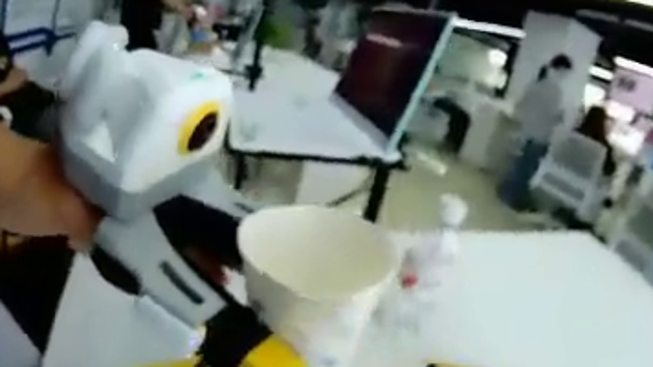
1. I'm curious how wide the cup near column 318, row 265 is.
A: 168 mm B: 60 mm C: 101 mm
B
2. How far off is the cup near column 318, row 265 from whoever took this picture?
A: 351 mm B: 240 mm C: 164 mm
C
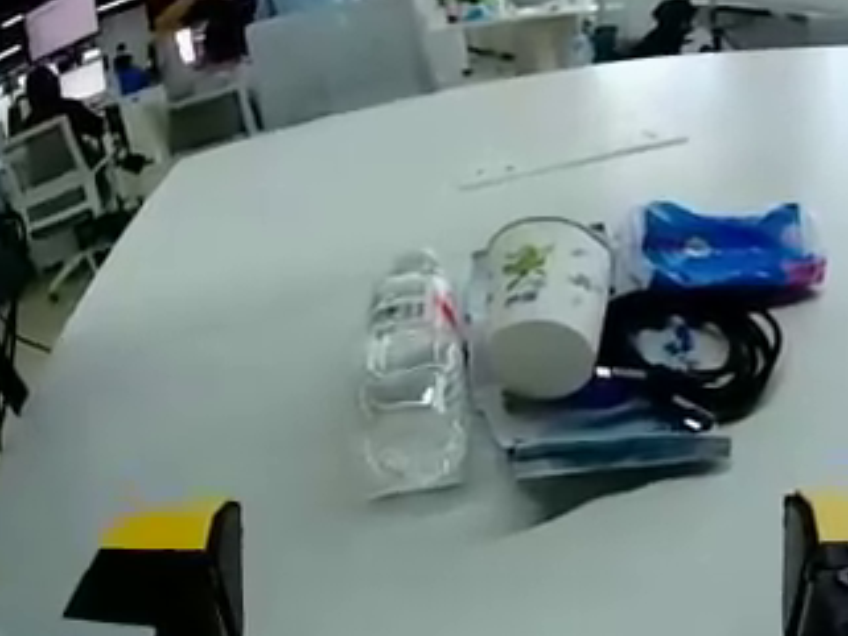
3. I'm curious how wide the white paper cup near column 550, row 265 is.
A: 33 mm B: 20 mm C: 55 mm D: 92 mm
C
4. How far off is the white paper cup near column 550, row 265 from whoever took this picture?
A: 156 mm B: 50 mm C: 277 mm D: 88 mm
C
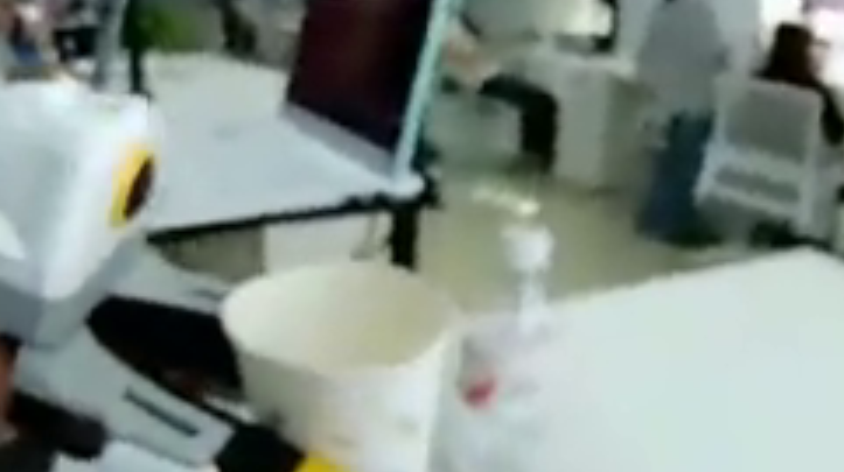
5. How far off is the bottle near column 499, row 417 from whoever took this picture?
A: 211 mm B: 448 mm
B
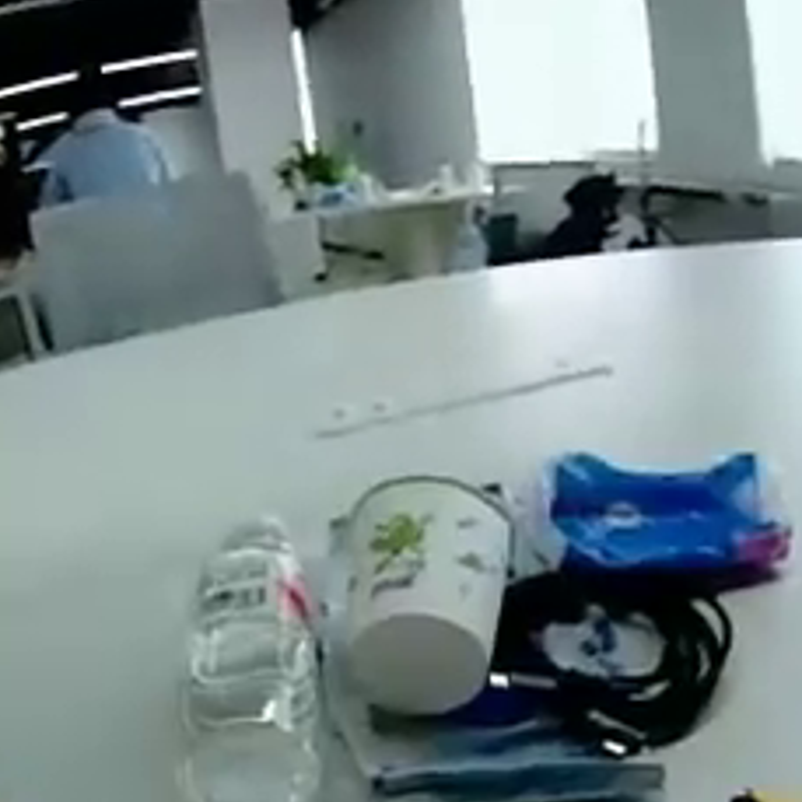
6. How far off is the white paper cup near column 429, row 537 from whoever took this picture?
A: 186 mm B: 284 mm C: 80 mm D: 122 mm
B
